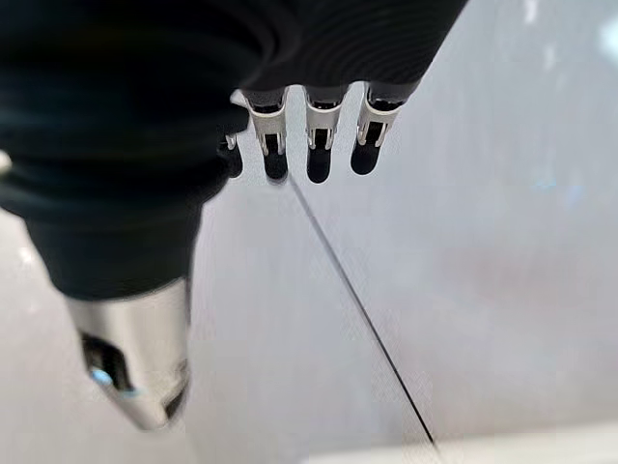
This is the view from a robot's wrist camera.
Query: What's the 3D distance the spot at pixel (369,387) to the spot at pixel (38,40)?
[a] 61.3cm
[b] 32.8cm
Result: a
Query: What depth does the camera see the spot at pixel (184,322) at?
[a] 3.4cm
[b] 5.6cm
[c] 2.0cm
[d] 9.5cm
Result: d
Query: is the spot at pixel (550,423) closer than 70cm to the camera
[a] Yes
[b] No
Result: a
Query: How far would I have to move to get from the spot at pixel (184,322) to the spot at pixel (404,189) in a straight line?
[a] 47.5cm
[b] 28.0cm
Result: a
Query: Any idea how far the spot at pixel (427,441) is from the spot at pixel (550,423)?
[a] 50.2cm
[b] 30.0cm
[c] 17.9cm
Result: c
